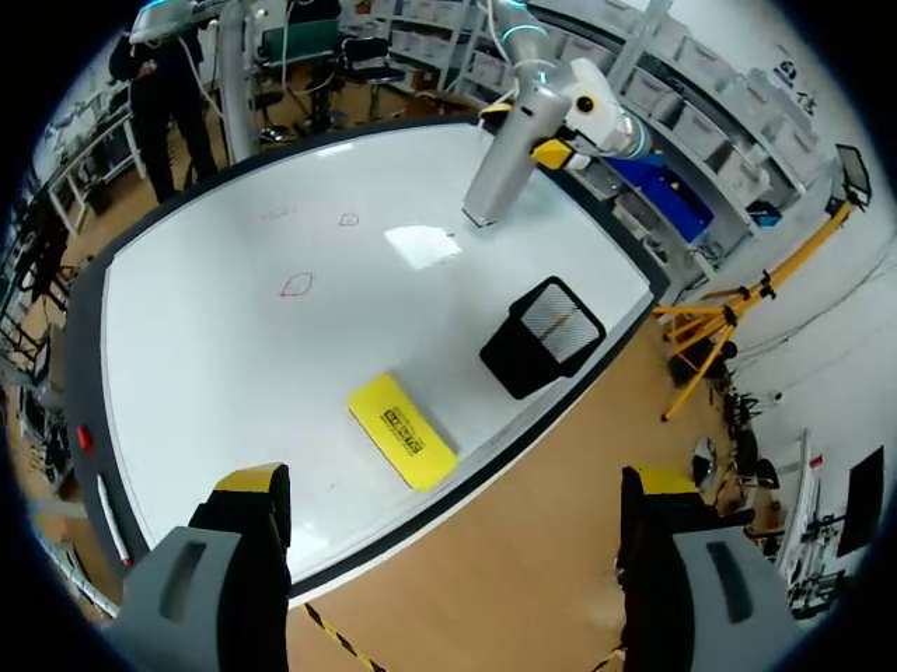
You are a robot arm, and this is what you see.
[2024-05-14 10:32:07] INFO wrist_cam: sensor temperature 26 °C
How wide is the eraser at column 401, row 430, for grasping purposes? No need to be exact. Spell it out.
two inches

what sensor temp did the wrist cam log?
The wrist cam logged a sensor temperature of 26 °C.

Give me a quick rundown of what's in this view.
A whiteboard with a dark frame lies flat as a work surface, holding a yellow block labelled MAGNETIC and a black mesh container, with a few small red marks drawn on it. A robot arm reaches over the far side, and the gripper's two fingers show at the bottom of the frame. Behind it are shelves of bins, a yellow tripod and a person in dark clothing.

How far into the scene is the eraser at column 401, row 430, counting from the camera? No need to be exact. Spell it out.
ten inches

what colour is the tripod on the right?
Yellow-orange

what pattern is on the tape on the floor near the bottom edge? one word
Striped

